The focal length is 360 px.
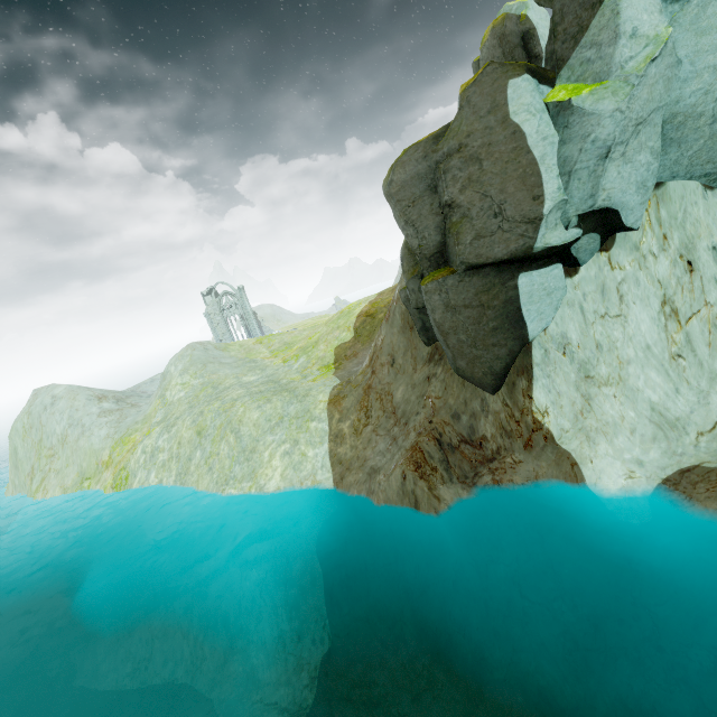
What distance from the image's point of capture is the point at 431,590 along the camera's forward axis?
13445 mm

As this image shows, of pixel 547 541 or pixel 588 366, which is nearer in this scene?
pixel 547 541

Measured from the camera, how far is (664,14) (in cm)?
1061

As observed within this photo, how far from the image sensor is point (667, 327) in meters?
12.1

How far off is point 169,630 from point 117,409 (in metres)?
22.8

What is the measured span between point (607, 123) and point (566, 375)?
816 cm

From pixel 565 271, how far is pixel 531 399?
5142 mm

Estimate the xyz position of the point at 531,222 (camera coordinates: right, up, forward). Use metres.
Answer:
(5.83, 4.58, 12.07)

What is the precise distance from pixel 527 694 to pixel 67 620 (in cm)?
2622

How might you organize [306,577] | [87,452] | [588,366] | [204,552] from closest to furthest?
[588,366]
[306,577]
[204,552]
[87,452]

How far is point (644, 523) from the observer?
36.0 ft

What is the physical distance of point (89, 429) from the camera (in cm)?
3200

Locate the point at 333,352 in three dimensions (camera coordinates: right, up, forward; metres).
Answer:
(-2.05, 0.50, 29.20)

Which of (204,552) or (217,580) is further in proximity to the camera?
(204,552)

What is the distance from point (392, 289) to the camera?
1262 inches

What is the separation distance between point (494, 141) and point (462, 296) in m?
5.29

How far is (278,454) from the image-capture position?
20.6 m

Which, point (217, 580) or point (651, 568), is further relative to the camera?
point (217, 580)

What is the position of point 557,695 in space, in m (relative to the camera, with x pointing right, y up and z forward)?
(5.70, -9.65, 10.27)

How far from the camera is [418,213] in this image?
1432cm

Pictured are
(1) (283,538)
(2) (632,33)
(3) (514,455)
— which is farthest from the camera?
(1) (283,538)

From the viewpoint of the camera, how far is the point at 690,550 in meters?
9.92

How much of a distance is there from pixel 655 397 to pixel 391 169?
12.7 meters
